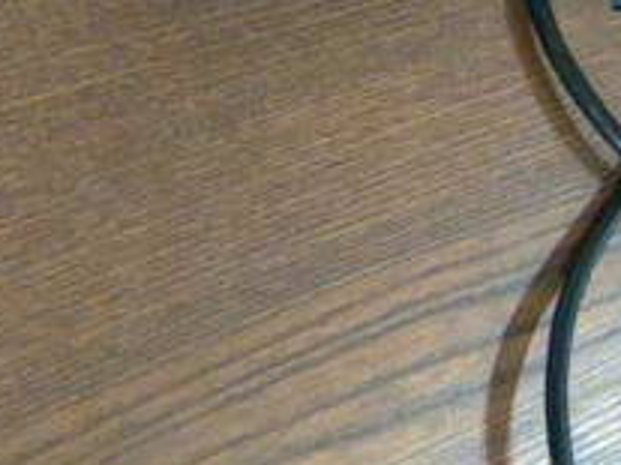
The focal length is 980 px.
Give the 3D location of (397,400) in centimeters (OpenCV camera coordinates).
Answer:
(2.1, 4.1, 24.1)

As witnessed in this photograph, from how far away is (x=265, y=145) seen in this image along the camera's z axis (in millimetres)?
237

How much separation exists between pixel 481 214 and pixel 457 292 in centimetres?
2.2

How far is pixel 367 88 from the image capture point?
24.8 centimetres

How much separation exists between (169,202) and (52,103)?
0.115 feet

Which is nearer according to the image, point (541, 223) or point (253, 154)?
point (253, 154)

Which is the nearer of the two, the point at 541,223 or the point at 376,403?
the point at 376,403

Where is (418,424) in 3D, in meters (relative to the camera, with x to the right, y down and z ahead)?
(0.026, 0.047, 0.242)

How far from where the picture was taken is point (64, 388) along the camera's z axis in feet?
0.710

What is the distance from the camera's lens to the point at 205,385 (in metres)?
0.226

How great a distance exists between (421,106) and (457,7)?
0.101 feet

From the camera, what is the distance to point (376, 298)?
0.794 feet

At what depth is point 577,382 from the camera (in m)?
0.258

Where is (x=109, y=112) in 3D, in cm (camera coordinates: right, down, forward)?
(-4.7, -2.8, 22.6)

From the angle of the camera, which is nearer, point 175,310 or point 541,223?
point 175,310

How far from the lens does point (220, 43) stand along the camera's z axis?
23.7 centimetres

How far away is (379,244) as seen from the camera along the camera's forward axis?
9.61 inches

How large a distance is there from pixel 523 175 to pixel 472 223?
0.068 ft

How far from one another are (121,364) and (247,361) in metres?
0.029

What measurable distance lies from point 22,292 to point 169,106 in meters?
0.054

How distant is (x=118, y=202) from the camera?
0.736ft
